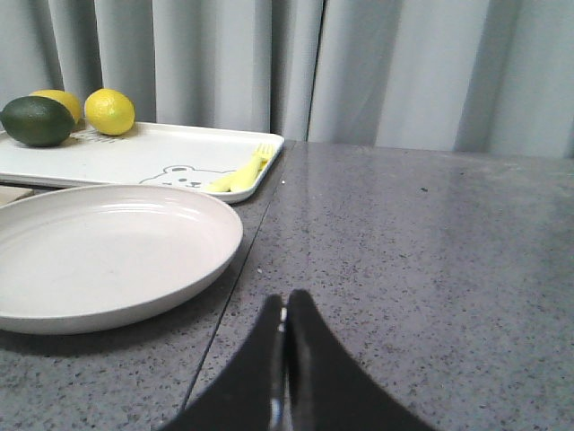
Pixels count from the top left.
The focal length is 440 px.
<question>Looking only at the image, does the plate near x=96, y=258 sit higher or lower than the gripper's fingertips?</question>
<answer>In the image, the plate near x=96, y=258 appears higher than the gripper's fingertips.</answer>
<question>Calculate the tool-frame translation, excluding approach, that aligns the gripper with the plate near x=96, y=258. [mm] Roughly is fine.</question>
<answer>It's 144 mm to the left and 82 mm down in the gripper's frame.</answer>
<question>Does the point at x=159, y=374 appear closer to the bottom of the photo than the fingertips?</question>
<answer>Yes.</answer>
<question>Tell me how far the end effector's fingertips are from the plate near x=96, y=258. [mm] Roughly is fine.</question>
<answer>That's about 256 mm.</answer>
